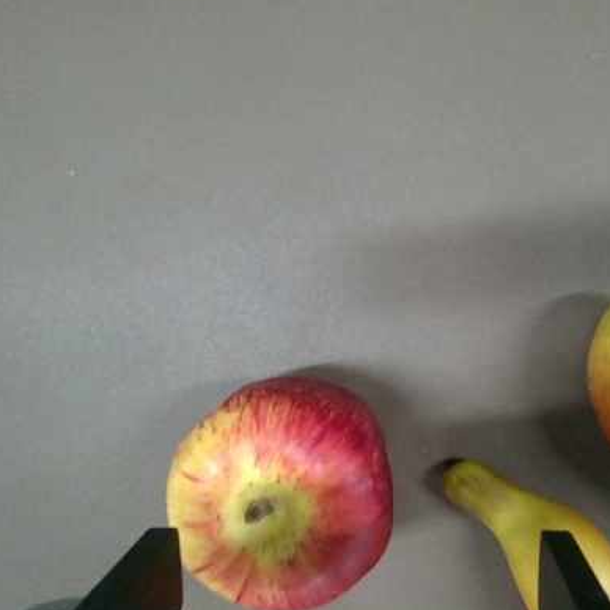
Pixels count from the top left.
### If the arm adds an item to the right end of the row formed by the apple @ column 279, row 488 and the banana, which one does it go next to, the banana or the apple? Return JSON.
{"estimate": "the banana"}

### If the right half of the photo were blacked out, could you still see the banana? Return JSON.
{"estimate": "no"}

